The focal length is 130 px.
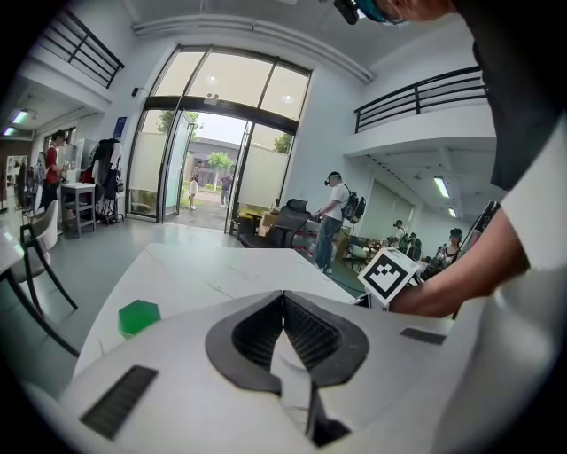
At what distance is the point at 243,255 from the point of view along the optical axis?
0.55m

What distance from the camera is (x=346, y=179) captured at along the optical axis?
114.32 inches

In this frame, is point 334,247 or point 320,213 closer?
point 320,213

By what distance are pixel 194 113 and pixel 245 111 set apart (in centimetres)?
123.4

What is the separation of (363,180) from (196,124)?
4302 millimetres

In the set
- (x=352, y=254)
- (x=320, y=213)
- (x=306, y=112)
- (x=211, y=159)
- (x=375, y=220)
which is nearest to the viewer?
(x=320, y=213)

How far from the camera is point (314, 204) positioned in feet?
9.36

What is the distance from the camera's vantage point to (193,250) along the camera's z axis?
0.48 metres

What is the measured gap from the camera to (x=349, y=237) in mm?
3243

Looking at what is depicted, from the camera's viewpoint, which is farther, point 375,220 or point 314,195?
point 375,220

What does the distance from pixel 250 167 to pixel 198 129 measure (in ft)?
5.22

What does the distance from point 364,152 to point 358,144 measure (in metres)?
0.21

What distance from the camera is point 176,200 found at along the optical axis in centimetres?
276.9

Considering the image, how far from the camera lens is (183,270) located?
14.01 inches

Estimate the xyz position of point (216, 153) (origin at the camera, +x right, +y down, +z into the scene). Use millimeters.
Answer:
(-1464, -1612, 2594)

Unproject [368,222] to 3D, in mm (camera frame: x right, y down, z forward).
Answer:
(2520, -118, 3544)

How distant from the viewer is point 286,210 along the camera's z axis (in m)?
1.94

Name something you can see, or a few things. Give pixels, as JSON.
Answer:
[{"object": "green block", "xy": [138, 317]}]
